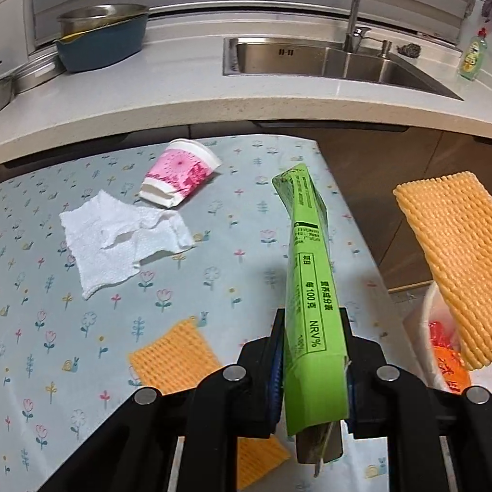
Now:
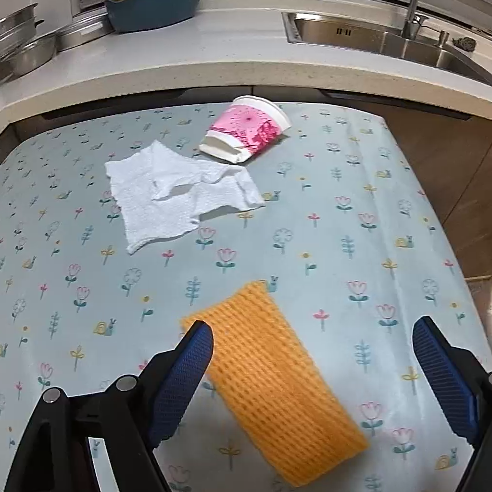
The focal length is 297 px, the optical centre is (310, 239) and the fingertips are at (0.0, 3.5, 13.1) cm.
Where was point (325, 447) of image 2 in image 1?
[252, 459]
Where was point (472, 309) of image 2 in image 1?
[398, 326]
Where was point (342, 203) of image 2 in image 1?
[266, 236]
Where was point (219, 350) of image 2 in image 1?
[159, 380]
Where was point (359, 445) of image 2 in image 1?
[280, 457]
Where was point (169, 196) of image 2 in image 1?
[115, 244]
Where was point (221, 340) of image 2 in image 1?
[161, 371]
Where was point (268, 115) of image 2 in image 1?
[197, 157]
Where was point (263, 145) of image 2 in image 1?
[194, 187]
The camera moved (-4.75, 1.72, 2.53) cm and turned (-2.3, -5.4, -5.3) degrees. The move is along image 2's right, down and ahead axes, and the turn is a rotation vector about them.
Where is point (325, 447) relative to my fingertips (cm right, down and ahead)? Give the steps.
Match in image 1: (252, 459)
Lens distortion: too large to triangulate
Depth ≈ 14.6 cm
Right of the camera ≈ 0.9 cm
Down from the camera ≈ 12.4 cm
From the fingertips = (right, down, depth) - fingertips = (0.9, 12.4, 14.6) - (0.0, 3.5, 13.1) = (0.9, 8.9, 1.5) cm
If I closed now, would that point be between the fingertips? no
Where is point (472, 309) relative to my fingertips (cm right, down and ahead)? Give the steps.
Match in image 1: (398, 326)
Lens distortion: too large to triangulate
Depth ≈ 23.3 cm
Right of the camera ≈ 14.5 cm
Down from the camera ≈ 6.3 cm
From the fingertips = (right, down, depth) - fingertips = (14.5, 6.3, 23.3) - (0.0, 3.5, 13.1) = (14.5, 2.8, 10.2) cm
If I closed now, would that point be between the fingertips? no
